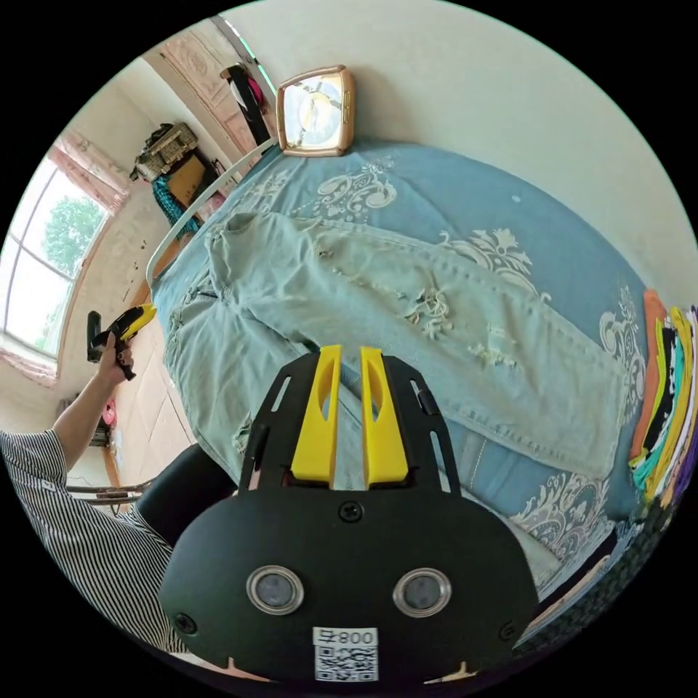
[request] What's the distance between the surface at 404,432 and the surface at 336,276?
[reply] 32.0 centimeters
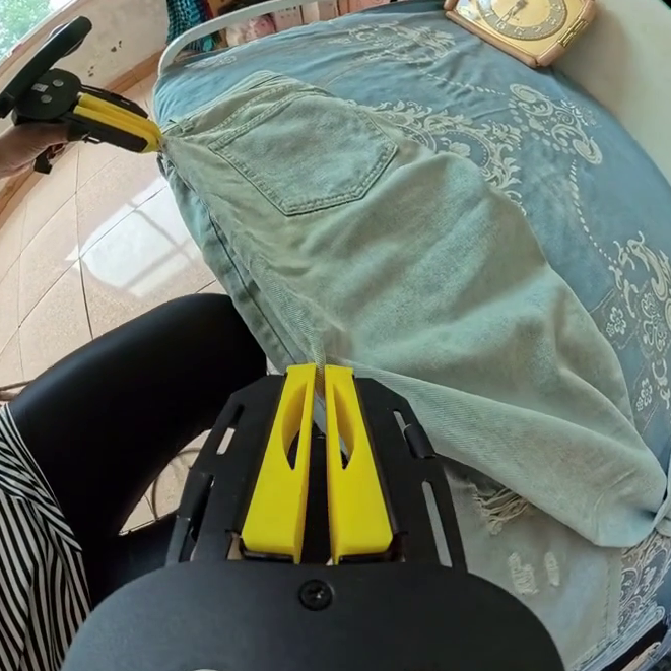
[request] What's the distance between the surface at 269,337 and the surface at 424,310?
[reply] 15.4 centimeters
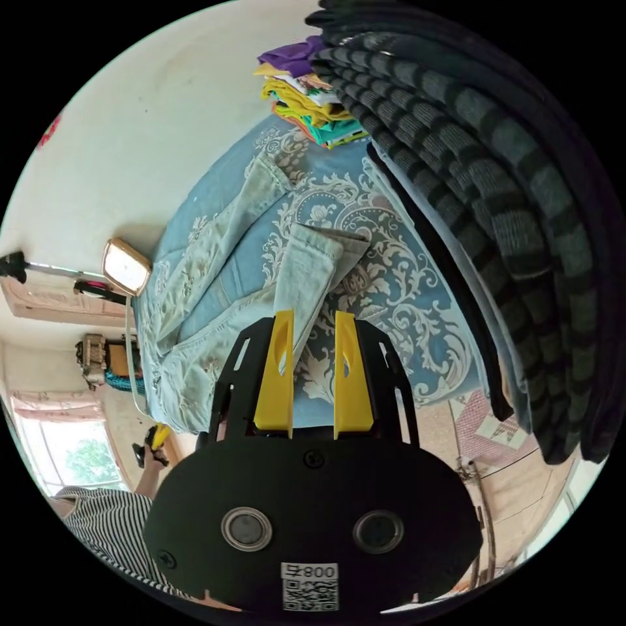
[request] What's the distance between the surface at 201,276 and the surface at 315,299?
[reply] 41.8 centimeters
